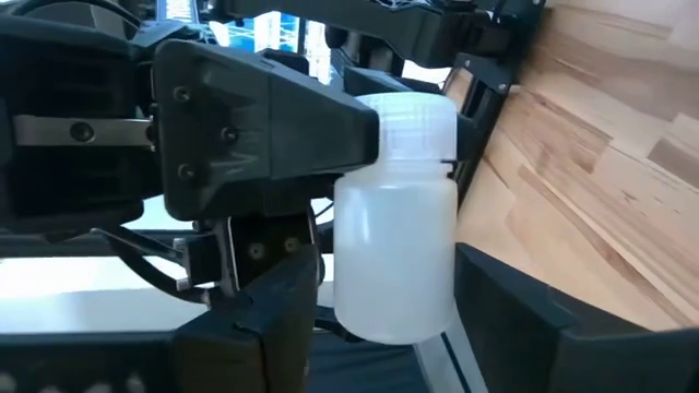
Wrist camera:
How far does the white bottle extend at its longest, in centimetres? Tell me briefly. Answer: 7.4cm end to end.
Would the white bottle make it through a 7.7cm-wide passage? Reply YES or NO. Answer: YES
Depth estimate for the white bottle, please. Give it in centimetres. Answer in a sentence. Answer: It's 10.1cm away.
